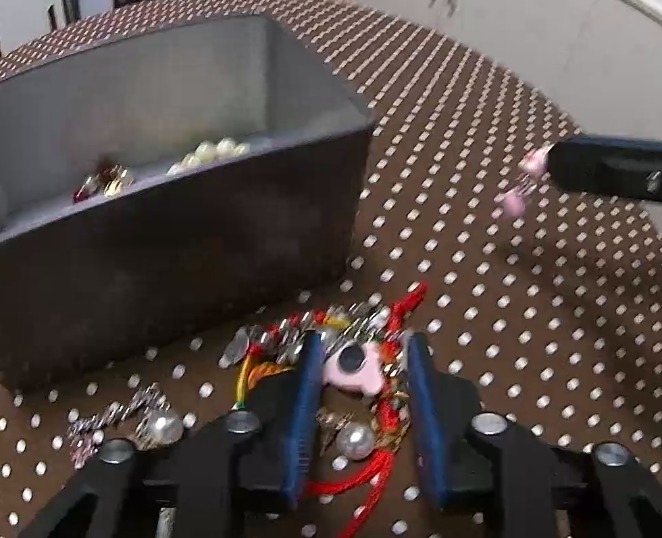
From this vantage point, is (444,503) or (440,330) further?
(440,330)

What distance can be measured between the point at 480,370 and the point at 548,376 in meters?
0.03

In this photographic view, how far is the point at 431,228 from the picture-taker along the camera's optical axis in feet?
0.58

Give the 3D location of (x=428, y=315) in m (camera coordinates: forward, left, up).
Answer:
(0.150, -0.036, -0.018)

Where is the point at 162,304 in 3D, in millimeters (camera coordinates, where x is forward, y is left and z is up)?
(117, 50, -11)

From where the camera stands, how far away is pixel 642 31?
50.7 cm

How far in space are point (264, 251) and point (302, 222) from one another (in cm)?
1.4

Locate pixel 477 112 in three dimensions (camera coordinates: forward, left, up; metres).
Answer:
(0.238, -0.092, 0.099)

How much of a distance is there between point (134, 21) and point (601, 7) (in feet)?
2.59

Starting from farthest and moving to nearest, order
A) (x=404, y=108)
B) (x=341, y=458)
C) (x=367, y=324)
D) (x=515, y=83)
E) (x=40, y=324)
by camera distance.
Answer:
(x=515, y=83)
(x=404, y=108)
(x=367, y=324)
(x=341, y=458)
(x=40, y=324)

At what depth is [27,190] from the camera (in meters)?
0.15

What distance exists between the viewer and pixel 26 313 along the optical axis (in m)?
0.09

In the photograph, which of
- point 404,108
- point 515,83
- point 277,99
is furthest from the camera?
point 515,83

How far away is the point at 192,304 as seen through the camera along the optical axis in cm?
12.4

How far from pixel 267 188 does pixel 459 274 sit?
0.306 feet

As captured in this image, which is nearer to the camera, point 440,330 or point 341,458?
point 341,458

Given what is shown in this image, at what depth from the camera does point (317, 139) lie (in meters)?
0.10

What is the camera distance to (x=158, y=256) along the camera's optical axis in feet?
0.33

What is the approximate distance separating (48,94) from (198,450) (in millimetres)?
145

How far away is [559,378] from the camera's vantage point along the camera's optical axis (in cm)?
13.7

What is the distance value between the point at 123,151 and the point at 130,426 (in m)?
0.12

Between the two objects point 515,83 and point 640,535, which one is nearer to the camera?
point 640,535

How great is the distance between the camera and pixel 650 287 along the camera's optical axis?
16.8 centimetres
